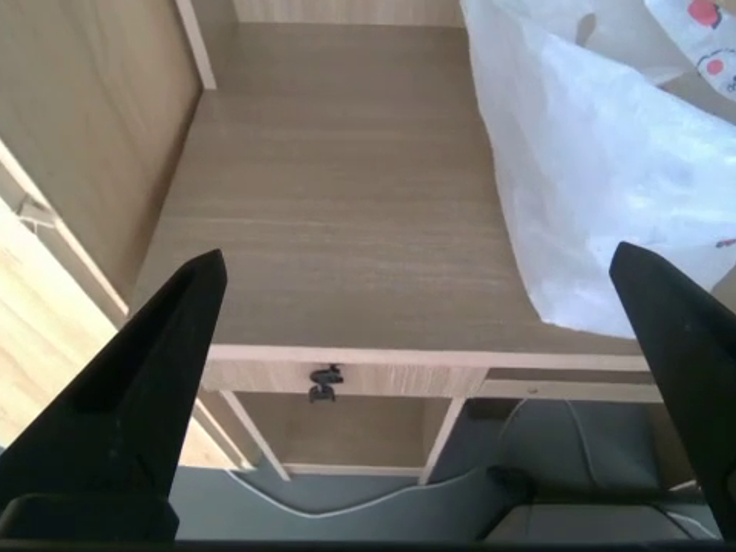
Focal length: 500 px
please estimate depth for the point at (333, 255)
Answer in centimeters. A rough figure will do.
46 centimeters

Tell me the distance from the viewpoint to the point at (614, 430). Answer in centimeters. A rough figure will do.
107 centimeters

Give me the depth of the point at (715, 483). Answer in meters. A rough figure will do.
0.09 meters

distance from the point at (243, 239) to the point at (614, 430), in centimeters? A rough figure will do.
95 centimeters

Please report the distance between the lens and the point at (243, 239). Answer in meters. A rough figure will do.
0.47 meters

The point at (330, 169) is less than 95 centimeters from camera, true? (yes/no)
yes

